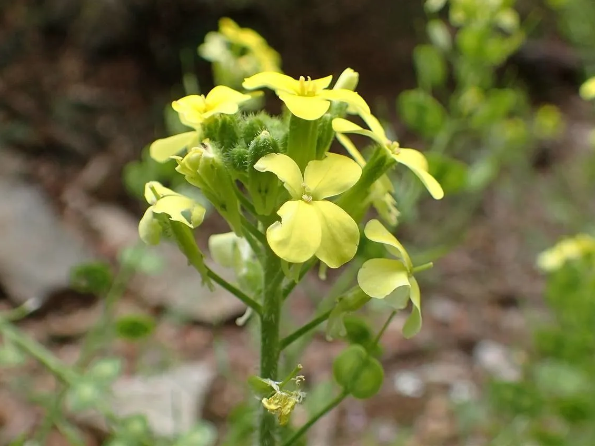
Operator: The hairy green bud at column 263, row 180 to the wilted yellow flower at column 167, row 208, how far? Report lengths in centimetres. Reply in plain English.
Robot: The hairy green bud at column 263, row 180 and the wilted yellow flower at column 167, row 208 are 1.0 cm apart.
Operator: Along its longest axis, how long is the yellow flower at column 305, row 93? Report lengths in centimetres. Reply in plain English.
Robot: Tip to tip, the yellow flower at column 305, row 93 measures about 1.2 cm.
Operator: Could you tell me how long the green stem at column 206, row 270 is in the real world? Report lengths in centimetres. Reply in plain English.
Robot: The span of the green stem at column 206, row 270 along its longest direction is 1.2 cm.
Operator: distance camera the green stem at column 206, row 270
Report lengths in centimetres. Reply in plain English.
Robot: The green stem at column 206, row 270 sits 8.8 cm from the camera.
